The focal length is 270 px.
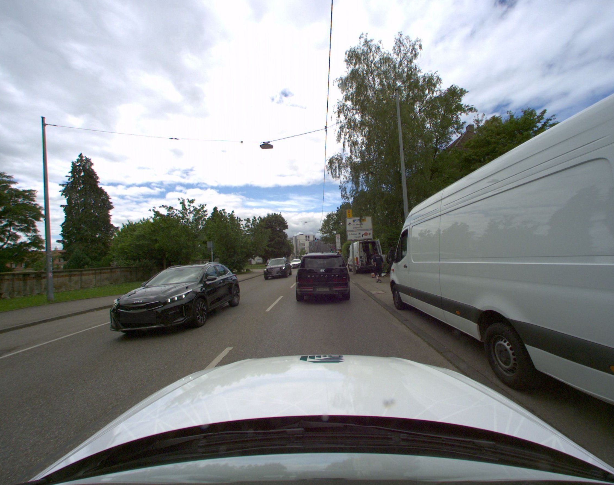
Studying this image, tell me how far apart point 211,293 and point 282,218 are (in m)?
52.9

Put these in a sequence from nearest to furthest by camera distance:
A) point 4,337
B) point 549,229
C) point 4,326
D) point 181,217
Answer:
point 549,229
point 4,337
point 4,326
point 181,217

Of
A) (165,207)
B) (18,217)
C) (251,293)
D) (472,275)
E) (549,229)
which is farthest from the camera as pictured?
(18,217)

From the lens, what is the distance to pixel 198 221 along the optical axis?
2169 centimetres

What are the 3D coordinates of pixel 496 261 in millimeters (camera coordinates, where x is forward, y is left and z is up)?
(2882, -2130, -208)

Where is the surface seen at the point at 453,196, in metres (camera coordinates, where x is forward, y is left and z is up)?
(3.95, -2.22, 0.68)

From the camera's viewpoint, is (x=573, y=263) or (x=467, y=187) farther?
(x=467, y=187)

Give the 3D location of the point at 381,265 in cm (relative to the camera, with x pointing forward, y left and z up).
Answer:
(1398, -403, -126)

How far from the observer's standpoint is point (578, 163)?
1.99m

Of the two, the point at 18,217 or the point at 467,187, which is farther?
the point at 18,217

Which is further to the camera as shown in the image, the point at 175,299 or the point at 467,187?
the point at 175,299

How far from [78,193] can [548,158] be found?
56.5 m

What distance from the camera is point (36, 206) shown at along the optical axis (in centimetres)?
4038

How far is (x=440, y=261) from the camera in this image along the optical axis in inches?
167

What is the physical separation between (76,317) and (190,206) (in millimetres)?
11751

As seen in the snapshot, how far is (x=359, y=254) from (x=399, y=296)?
1296cm

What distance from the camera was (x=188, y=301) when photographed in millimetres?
6145

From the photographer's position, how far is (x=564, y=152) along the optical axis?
212 centimetres

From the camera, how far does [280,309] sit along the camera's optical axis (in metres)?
7.71

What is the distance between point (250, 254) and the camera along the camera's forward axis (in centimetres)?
3339

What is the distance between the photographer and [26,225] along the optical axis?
42296 millimetres

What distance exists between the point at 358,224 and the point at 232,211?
15.8 meters

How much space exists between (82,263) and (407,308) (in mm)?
31165
